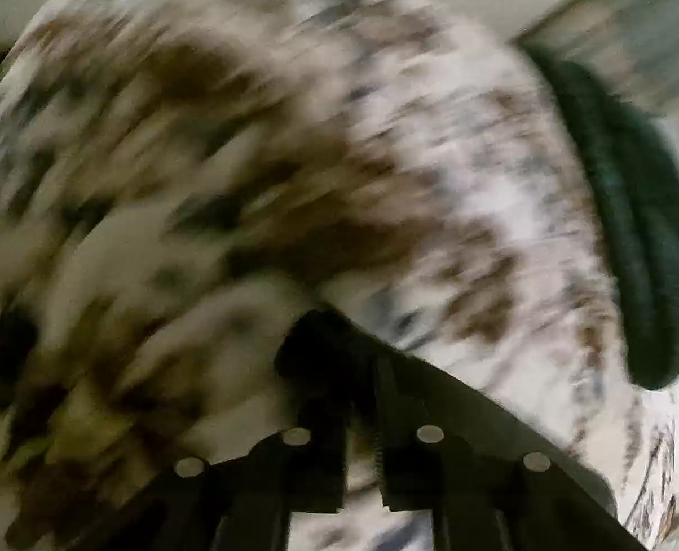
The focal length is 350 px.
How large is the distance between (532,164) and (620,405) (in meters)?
0.412

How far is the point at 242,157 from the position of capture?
19.6 cm

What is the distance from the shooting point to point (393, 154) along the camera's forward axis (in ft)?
0.834

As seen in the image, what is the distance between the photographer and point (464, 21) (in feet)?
1.505

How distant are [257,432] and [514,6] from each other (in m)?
1.147

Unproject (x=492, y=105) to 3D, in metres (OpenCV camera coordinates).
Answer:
(0.197, -0.224, 0.382)

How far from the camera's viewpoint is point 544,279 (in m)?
0.321

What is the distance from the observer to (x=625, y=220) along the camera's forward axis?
0.508m

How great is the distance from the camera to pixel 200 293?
0.542 feet

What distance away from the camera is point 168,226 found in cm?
16.7

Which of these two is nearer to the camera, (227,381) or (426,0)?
(227,381)

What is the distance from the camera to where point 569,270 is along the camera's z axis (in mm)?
363

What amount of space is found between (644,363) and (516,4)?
0.988 metres

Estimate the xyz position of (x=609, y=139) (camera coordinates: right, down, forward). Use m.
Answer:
(0.582, -0.299, 0.542)

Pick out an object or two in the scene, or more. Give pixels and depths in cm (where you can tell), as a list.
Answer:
- folded green blanket [643,232]: 49.4 cm
- floral bedspread [237,176]: 19.1 cm
- dark sleeve [463,418]

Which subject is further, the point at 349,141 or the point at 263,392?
the point at 349,141

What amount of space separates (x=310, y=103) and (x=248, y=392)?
197mm

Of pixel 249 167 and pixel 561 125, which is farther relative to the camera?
pixel 561 125
